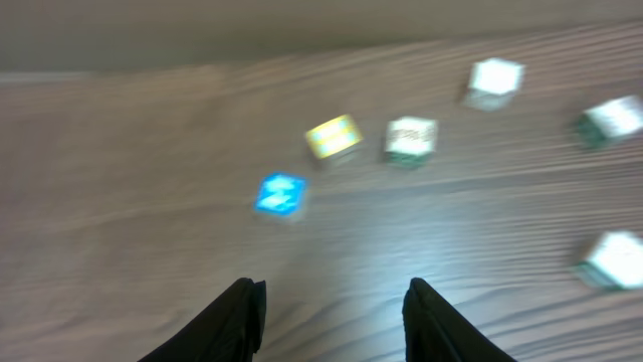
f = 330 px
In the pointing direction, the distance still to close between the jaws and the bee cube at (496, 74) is 233 millimeters.
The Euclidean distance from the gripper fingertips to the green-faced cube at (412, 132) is 209 millimeters.
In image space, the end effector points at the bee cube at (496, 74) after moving up.
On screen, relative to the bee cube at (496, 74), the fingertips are lower.
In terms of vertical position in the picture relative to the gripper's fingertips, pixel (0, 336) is further down.
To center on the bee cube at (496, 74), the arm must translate right.
